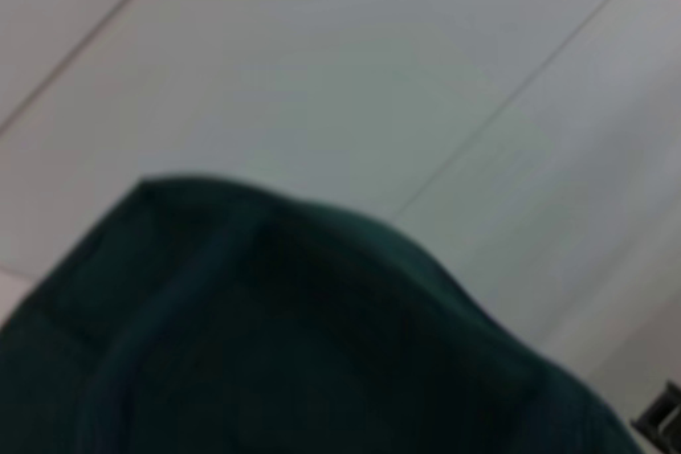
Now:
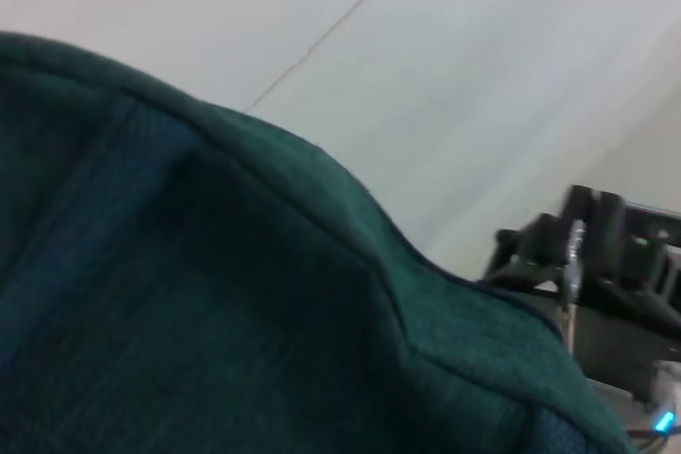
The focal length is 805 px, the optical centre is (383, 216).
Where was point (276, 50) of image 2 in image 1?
[411, 176]
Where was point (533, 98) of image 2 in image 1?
[655, 191]
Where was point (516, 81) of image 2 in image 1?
[636, 178]
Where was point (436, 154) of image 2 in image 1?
[560, 250]
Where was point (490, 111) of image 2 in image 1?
[612, 207]
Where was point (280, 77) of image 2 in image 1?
[414, 197]
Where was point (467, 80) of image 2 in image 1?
[587, 181]
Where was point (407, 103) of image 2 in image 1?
[530, 208]
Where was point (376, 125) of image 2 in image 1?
[502, 229]
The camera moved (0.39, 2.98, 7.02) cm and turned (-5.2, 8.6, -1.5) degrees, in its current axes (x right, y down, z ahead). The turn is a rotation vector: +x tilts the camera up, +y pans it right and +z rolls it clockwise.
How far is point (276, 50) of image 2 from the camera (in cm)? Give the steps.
Same point in image 1: (411, 176)
Lens distortion: small
Without the rotation = (411, 176) rotated by (5.2, -8.6, 1.5) degrees = (291, 101)
Disparity in y = 101 - 50 = 51 px
Pixels from centre = 101 - 216 = -115 px
Depth = (focal length · move down - pixels from centre · move ahead) / disparity = (805 · 2.98 - (-115) · 7.02) / 51 = (2398.9 - (-807.3)) / 51 = 3206.2 / 51 = 62.9 cm
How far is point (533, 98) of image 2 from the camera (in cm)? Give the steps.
Same point in image 1: (655, 191)
Lens distortion: small
Without the rotation = (655, 191) rotated by (5.2, -8.6, 1.5) degrees = (529, 125)
Disparity in y = 125 - 98 = 27 px
Pixels from centre = 125 - 216 = -91 px
Depth = (focal length · move down - pixels from centre · move ahead) / disparity = (805 · 2.98 - (-91) · 7.02) / 27 = (2398.9 - (-638.82)) / 27 = 3037.72 / 27 = 112.5 cm
